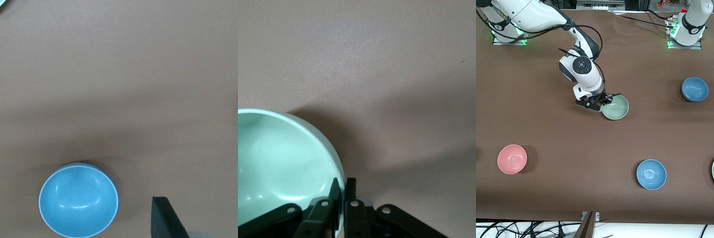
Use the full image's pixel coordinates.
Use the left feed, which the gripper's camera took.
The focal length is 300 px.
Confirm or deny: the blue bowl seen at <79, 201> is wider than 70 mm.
Yes.
